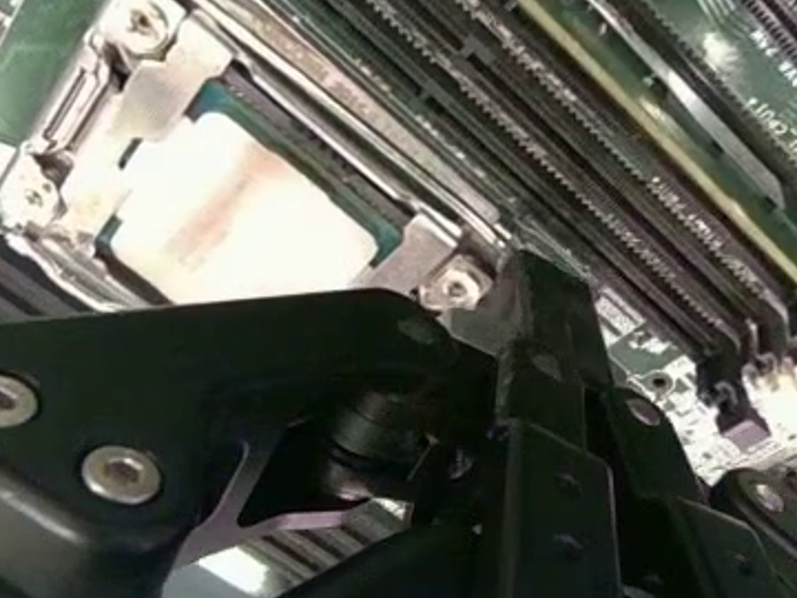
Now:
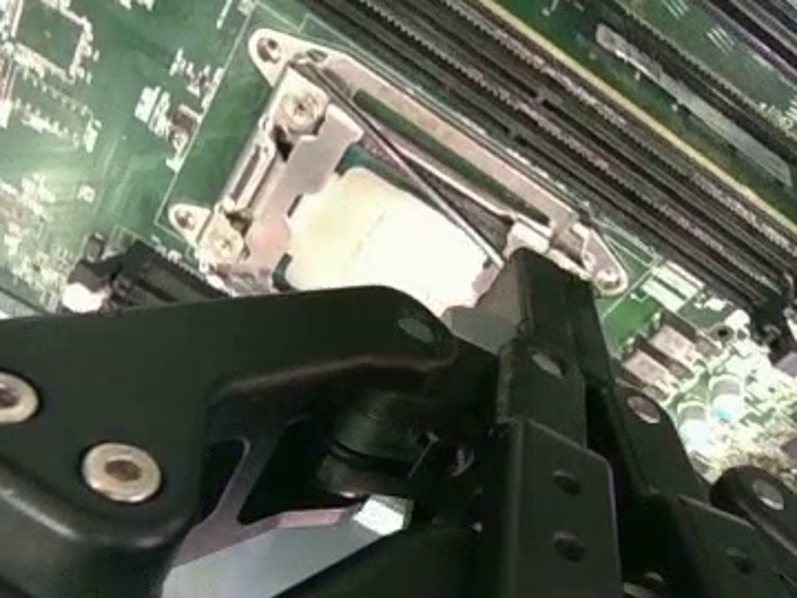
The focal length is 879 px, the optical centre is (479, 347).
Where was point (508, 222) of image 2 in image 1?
[407, 211]
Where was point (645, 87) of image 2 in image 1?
[612, 46]
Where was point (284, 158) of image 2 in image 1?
[118, 89]
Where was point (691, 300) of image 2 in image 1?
[626, 337]
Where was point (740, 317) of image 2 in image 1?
[683, 365]
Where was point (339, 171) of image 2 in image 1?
[191, 115]
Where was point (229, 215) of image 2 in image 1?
[39, 158]
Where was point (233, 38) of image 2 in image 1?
out of view
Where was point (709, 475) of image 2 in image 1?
hidden
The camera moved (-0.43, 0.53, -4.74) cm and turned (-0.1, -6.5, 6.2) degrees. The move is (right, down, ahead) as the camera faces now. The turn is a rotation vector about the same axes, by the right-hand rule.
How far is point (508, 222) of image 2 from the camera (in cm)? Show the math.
Match in image 1: (407, 211)
Lens distortion: small
With the camera's turn undone = (407, 211) rotated by (0.1, 6.5, -6.2) degrees = (492, 213)
Disparity in x = 492 − 508 = -16 px
Pixels from centre = 492 − 479 = 13 px
Depth = (focal length × move right − pixels from centre × move ahead) / disparity = (879 × (-0.43) − 13 × (-4.74)) / (-16) = (-377.97 − (-61.62)) / (-16) = -316.35 / (-16) = 19.8 cm
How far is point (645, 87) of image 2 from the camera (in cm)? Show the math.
Match in image 1: (612, 46)
Lens distortion: small
With the camera's turn undone = (612, 46) rotated by (0.1, 6.5, -6.2) degrees = (682, 19)
Disparity in y = 19 − 87 = -68 px
Pixels from centre = 19 − 347 = -328 px
Depth = (focal length × move down − pixels from centre × move ahead) / disparity = (879 × 0.53 − (-328) × (-4.74)) / (-68) = (465.87 − 1554.72) / (-68) = -1088.85 / (-68) = 16.0 cm
